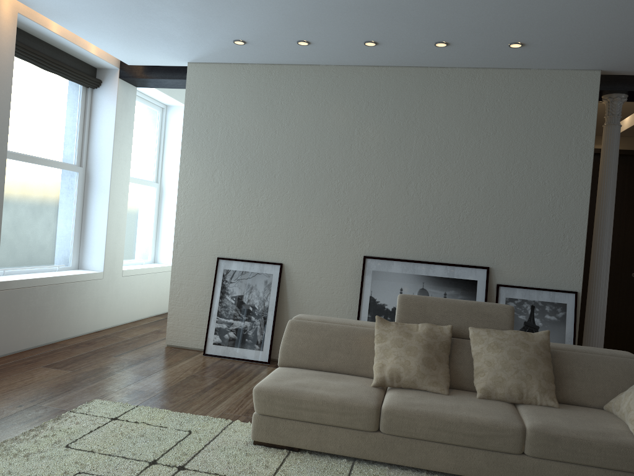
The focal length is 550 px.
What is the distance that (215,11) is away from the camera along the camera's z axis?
433 centimetres

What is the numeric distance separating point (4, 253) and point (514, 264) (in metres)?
4.82

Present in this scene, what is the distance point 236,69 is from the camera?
5667 mm

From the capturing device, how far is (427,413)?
310cm

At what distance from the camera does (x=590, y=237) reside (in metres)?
7.75

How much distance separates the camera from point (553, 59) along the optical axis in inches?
188

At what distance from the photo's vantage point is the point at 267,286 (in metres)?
5.53

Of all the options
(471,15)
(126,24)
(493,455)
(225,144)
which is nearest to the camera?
(493,455)

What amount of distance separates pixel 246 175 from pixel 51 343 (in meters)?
2.59

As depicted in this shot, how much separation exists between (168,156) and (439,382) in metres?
5.87

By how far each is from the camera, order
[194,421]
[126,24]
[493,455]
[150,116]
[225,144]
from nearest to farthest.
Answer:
1. [493,455]
2. [194,421]
3. [126,24]
4. [225,144]
5. [150,116]

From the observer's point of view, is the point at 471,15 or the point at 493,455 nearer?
the point at 493,455

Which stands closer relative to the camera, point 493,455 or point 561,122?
point 493,455

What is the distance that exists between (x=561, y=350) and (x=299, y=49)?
337cm

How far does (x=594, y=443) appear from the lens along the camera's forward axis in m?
2.90

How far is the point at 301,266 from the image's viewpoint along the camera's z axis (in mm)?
5513

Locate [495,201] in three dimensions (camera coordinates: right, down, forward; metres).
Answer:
(1.66, -0.34, 5.13)

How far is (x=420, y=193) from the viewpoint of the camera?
5276mm

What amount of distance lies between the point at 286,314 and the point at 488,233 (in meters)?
2.11

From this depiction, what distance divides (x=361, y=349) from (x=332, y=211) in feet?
6.54

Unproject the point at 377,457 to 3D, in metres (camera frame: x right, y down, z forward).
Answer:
(0.35, 1.26, 3.15)

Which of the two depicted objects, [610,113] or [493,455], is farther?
[610,113]

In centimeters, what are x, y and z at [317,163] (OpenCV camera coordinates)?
(1, -75, 548)
